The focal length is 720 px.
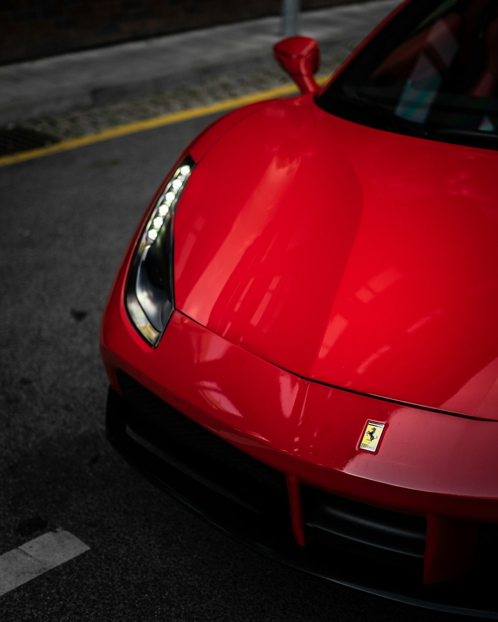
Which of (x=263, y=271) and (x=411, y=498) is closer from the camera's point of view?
(x=411, y=498)

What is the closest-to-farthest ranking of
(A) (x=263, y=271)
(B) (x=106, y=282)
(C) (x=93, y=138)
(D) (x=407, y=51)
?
(A) (x=263, y=271) → (D) (x=407, y=51) → (B) (x=106, y=282) → (C) (x=93, y=138)

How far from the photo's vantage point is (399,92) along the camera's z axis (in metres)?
2.53

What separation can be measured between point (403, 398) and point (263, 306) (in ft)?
1.36

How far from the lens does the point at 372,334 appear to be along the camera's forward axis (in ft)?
5.35

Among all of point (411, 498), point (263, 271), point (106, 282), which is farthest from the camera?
point (106, 282)

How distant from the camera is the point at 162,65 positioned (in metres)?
7.30

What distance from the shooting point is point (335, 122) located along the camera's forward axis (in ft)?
7.51

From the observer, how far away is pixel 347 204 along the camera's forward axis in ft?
6.30

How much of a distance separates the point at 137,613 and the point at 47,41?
7123mm

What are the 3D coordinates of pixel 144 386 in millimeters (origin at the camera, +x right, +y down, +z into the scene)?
(-265, 191, 1825)

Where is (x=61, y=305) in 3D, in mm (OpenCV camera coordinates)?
(-855, -24, 3289)

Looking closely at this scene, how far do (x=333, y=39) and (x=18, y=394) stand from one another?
23.1ft

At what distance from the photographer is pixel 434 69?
2.71 m

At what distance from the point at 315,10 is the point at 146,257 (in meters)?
9.32

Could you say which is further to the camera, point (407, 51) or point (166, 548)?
point (407, 51)

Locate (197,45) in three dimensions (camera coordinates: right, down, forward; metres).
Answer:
(-0.59, -3.02, 8.19)

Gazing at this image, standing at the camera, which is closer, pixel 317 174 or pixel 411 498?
pixel 411 498

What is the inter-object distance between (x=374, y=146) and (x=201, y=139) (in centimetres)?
59

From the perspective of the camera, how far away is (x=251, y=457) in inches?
63.8

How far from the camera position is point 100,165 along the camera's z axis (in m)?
4.99

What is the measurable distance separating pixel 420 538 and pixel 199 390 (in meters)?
0.58

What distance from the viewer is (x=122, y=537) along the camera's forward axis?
2.05m
